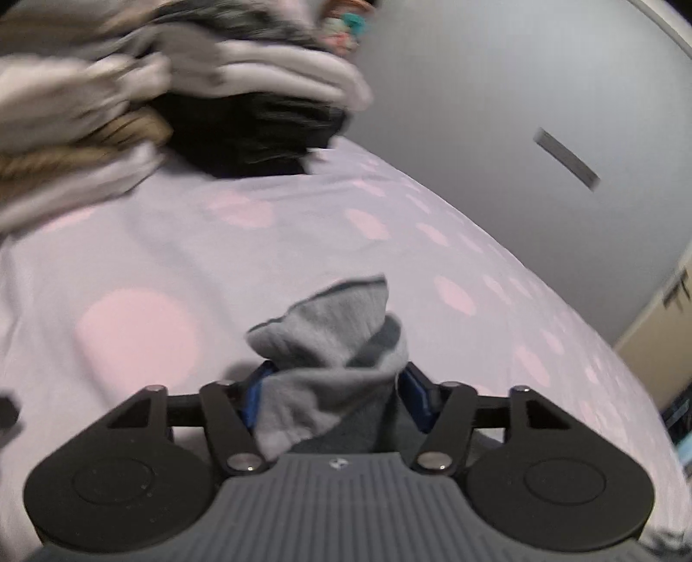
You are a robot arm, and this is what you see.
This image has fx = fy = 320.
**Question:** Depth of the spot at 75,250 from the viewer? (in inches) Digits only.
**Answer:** 6.2

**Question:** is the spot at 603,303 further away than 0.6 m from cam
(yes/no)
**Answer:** yes

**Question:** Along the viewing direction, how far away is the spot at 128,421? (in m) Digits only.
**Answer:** 0.063

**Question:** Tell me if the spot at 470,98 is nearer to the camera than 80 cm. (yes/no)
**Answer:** no

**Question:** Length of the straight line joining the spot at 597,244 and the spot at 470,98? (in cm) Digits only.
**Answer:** 104.0

